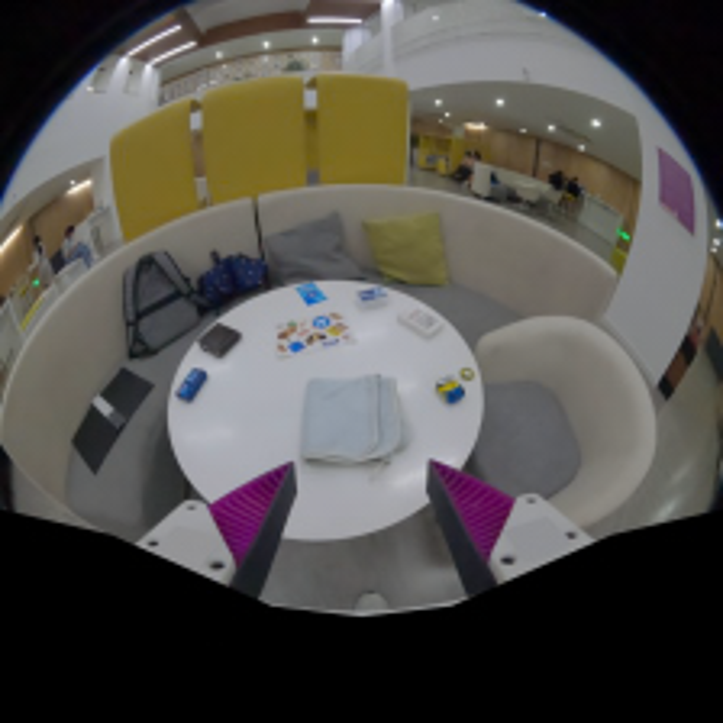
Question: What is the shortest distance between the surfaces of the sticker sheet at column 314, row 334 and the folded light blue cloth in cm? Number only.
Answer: 12.4

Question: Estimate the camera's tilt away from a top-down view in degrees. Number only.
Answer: 44

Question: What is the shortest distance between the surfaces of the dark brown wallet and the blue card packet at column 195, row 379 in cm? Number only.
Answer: 7.5

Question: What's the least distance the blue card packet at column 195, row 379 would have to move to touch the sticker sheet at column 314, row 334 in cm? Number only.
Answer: 21.0

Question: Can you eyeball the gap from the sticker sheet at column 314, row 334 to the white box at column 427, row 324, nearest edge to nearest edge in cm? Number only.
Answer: 14.5

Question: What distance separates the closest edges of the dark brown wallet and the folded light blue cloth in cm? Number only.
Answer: 28.6

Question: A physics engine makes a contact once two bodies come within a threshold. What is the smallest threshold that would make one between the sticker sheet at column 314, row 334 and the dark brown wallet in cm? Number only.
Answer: 11.3

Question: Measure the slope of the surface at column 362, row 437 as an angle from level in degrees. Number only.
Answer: 9

